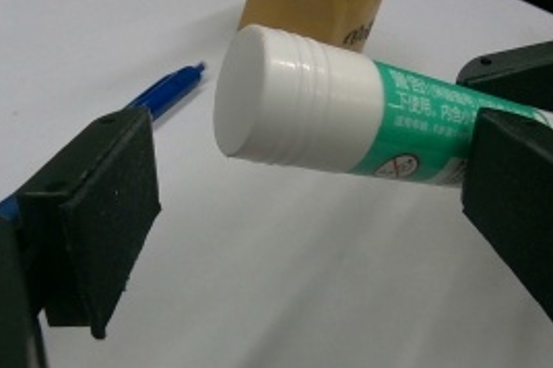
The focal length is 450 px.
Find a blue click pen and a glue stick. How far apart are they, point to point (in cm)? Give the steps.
Blue click pen: pixel (176, 83), depth ≈ 22.7 cm
Glue stick: pixel (322, 110), depth ≈ 8.3 cm
Offset in the image plane ≈ 6.6 cm
Depth offset = 22.7 - 8.3 = 14.4 cm
Straight-line distance = √(offset in the image plane² + depth offset²) = √(6.6² + 14.4²) = 15.8 cm
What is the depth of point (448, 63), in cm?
32.5
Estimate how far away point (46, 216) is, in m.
0.066
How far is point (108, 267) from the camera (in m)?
0.078
